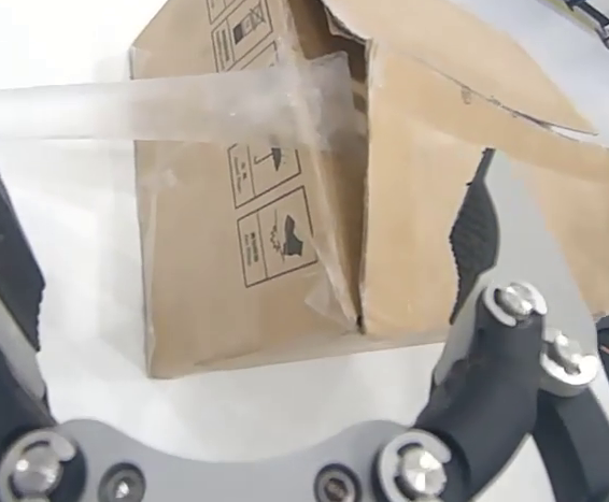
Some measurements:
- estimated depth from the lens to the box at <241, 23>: 10.1 inches
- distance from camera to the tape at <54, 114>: 8.4 inches
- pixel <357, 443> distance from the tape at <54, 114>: 8.0 inches
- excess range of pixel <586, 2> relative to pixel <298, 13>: 162.2 inches
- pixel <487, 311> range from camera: 3.5 inches
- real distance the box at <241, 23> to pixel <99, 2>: 6.9 inches
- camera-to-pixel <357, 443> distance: 2.8 inches
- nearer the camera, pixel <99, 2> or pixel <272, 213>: pixel <272, 213>
